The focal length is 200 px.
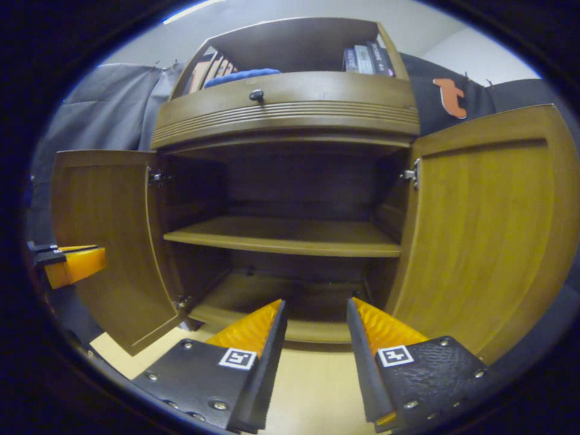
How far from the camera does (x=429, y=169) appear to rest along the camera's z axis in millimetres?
210

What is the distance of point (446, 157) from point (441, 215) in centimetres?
8.5

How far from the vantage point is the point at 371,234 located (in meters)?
0.39

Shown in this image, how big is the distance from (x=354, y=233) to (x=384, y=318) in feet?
1.03

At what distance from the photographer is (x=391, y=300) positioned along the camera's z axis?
31.6cm

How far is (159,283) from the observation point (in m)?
0.35

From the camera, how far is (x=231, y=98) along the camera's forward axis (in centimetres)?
29.4

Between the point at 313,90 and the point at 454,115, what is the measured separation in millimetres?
785

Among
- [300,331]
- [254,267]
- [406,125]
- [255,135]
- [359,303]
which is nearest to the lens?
[359,303]

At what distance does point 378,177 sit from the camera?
0.50 m

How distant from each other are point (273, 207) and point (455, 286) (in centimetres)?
56.4

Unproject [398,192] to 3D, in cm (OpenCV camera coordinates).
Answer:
(21.4, -5.9, 33.7)

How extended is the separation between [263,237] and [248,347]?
0.969 feet

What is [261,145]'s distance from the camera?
35.6 cm

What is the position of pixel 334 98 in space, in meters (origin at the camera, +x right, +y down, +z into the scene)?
(0.066, -0.227, 0.260)

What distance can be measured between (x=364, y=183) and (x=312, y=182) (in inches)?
6.52

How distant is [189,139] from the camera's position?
315 mm

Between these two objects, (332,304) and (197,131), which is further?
(332,304)

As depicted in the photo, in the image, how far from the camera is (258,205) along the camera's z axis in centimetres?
64.7

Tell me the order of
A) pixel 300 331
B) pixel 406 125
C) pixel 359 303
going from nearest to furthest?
pixel 359 303
pixel 406 125
pixel 300 331

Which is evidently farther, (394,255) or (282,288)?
(282,288)

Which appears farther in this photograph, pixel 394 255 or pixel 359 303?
pixel 394 255

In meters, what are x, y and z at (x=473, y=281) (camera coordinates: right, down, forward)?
(0.175, 0.071, 0.112)
